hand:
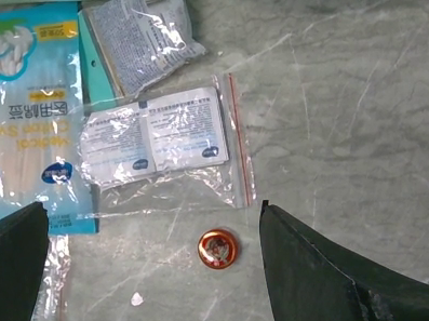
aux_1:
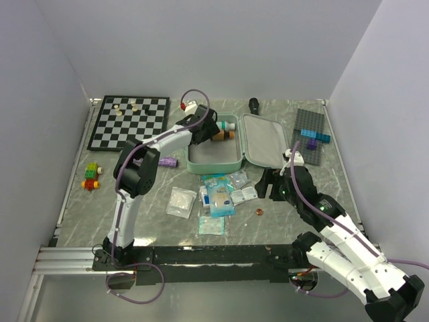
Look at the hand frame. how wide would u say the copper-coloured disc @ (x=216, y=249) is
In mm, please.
27 mm, roughly.
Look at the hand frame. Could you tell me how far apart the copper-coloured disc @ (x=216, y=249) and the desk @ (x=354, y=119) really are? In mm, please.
That's roughly 119 mm.
